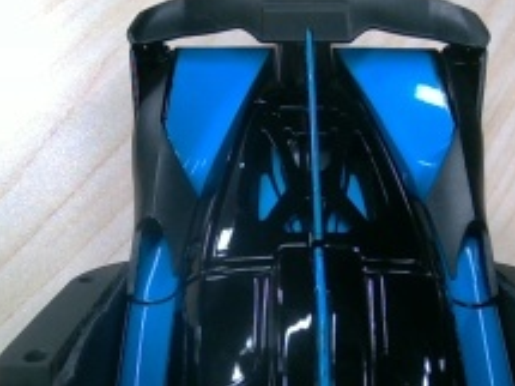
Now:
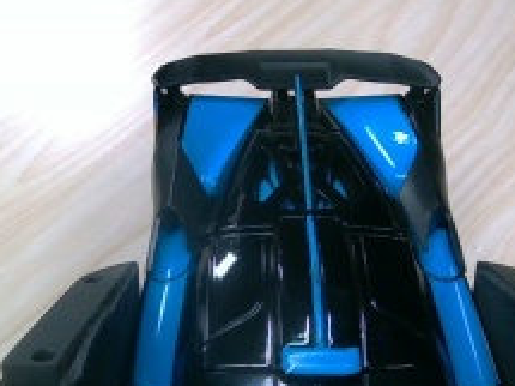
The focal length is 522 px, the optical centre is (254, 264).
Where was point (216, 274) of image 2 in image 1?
moved
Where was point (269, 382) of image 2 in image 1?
moved
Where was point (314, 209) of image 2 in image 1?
moved
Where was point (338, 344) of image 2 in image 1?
moved
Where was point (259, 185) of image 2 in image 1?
moved
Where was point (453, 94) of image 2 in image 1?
hidden
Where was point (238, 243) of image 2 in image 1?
moved
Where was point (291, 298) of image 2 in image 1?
moved
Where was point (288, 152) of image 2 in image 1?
moved
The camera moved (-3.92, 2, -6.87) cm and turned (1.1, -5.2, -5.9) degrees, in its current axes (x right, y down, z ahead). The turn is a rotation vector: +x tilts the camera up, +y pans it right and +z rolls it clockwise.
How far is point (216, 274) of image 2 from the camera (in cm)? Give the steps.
Match in image 1: it moved, so can't triangulate
Estimated depth ≈ 8.9 cm
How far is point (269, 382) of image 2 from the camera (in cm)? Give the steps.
Match in image 1: it moved, so can't triangulate
Estimated depth ≈ 8.2 cm
